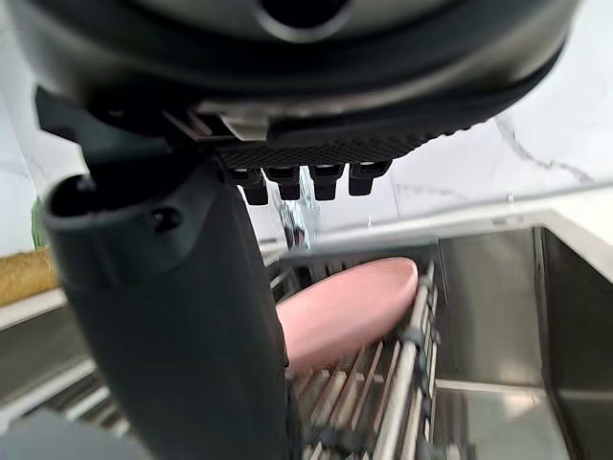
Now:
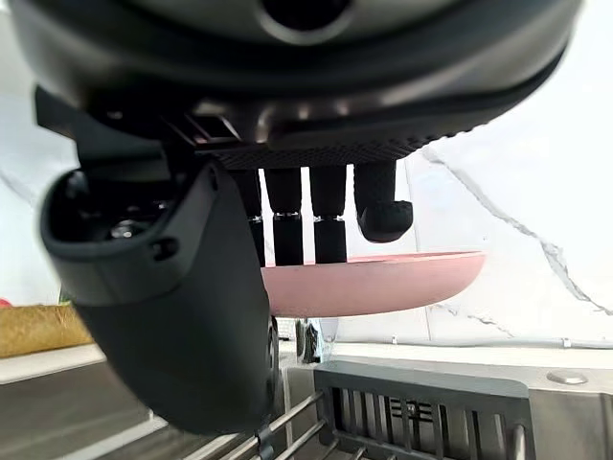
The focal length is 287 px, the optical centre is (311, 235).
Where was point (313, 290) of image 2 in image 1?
hidden
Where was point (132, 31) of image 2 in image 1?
on the gripper
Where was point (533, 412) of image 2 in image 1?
[479, 247]
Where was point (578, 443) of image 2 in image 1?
[513, 262]
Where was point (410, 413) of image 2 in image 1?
hidden
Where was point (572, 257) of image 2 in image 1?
[519, 121]
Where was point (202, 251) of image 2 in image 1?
on the gripper
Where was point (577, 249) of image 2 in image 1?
[524, 113]
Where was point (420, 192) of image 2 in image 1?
hidden
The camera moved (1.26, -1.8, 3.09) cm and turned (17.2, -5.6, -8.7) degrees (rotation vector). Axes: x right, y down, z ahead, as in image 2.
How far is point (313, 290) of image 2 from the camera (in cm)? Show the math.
Match in image 1: hidden, so can't triangulate
Depth by eye: about 9.2 cm
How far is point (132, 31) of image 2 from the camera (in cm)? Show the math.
Match in image 1: it moves with the camera, so can't triangulate
Depth by eye: about 3.7 cm
